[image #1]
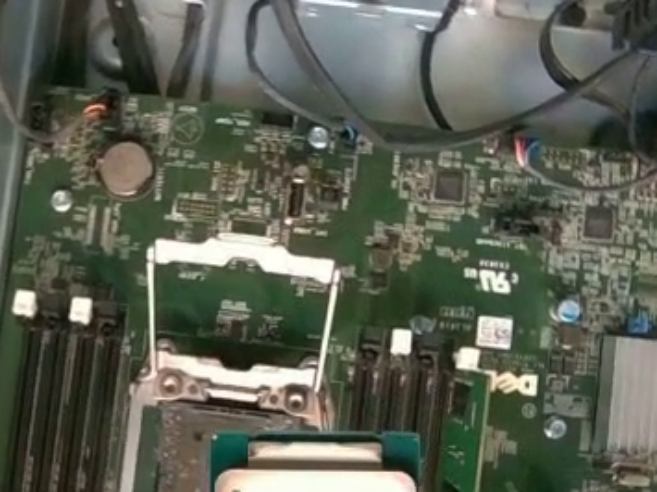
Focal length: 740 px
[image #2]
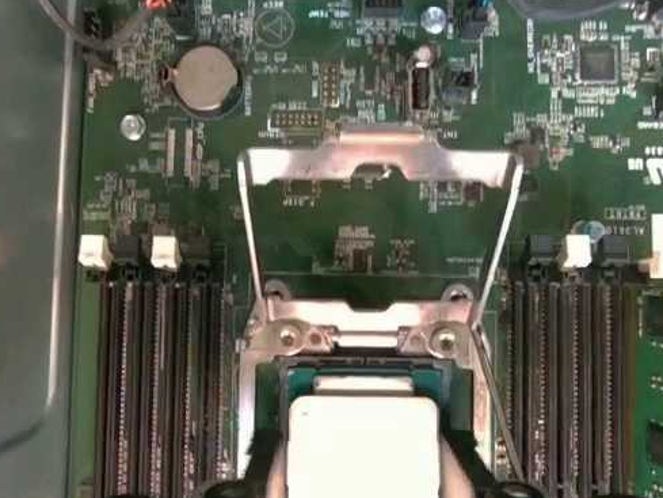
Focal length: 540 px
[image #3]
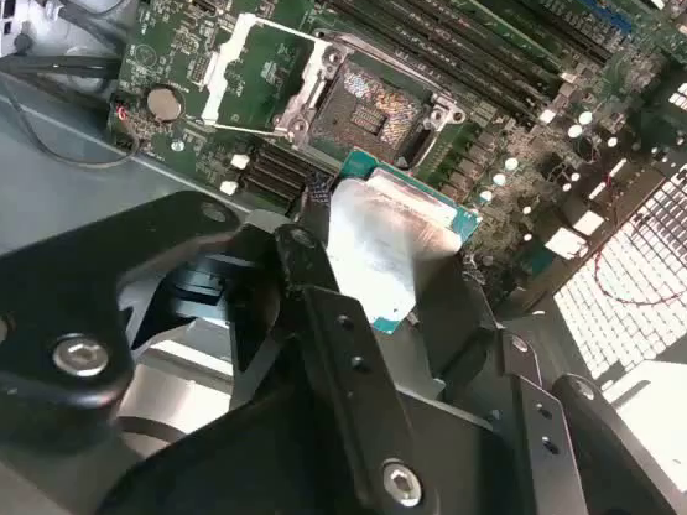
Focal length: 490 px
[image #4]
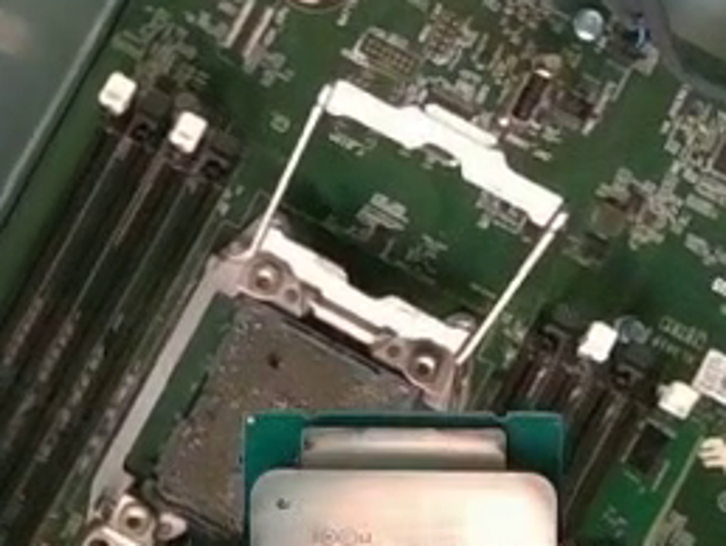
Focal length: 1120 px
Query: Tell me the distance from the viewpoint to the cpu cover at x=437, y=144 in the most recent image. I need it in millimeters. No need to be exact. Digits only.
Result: 293
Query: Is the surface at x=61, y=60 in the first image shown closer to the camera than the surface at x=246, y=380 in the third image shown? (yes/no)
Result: no
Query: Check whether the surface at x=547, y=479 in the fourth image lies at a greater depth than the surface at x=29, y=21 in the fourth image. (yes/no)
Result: no
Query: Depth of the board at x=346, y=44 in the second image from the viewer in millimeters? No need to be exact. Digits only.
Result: 169
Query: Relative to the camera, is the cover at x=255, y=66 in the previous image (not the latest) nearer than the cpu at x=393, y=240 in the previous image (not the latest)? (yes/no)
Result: no
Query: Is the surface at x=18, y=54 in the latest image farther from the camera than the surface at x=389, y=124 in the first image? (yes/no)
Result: no
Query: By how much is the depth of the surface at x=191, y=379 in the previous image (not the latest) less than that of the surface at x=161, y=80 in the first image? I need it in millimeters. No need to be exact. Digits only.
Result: 75
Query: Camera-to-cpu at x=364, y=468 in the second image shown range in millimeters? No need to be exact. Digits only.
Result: 156
